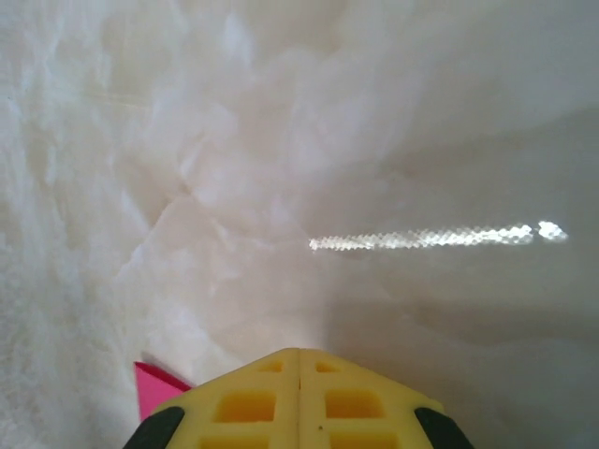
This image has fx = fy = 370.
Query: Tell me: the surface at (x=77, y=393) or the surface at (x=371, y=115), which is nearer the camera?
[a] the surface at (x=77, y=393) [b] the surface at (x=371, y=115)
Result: b
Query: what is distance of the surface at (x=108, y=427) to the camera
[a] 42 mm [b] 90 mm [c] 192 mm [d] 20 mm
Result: c
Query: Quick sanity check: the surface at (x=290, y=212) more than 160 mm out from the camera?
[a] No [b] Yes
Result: a
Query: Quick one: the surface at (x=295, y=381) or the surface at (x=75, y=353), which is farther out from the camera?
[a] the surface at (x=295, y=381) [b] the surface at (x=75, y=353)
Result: b
